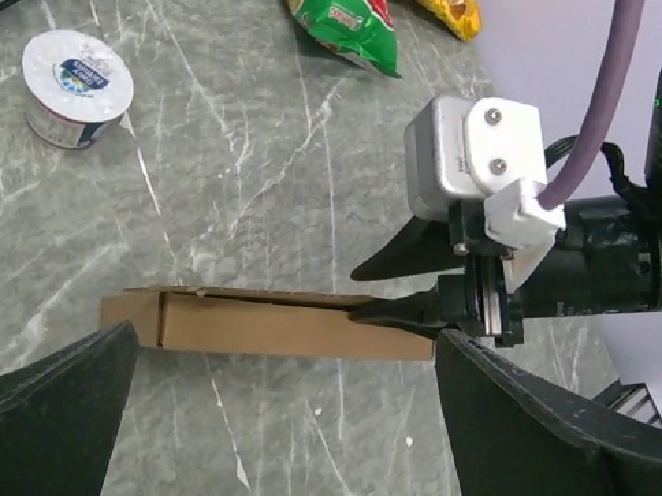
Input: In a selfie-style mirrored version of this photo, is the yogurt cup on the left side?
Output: no
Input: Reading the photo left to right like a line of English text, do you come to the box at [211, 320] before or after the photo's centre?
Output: before
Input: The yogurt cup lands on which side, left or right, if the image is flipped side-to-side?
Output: right
